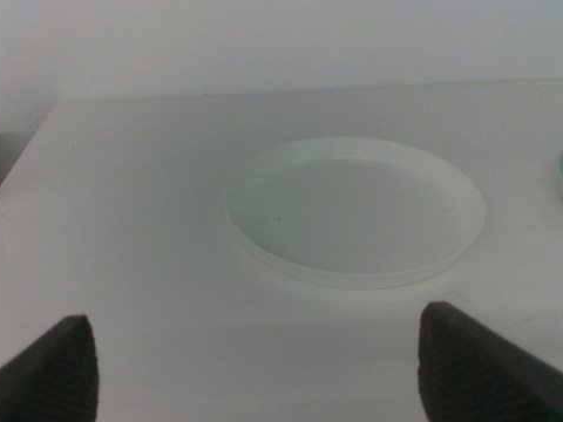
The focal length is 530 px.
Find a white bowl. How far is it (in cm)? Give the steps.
Pixel: (355, 211)
Edges: (228, 213), (483, 213)
Size in the image = 483 - 228 = 255 px
Real size ≈ 18.3 cm
Distance = focal length * real size / size in the image = 530 * 18.3 / 255 = 38.0 cm
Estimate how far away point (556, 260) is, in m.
0.349
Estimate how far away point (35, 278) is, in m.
0.358
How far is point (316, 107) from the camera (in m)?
0.589
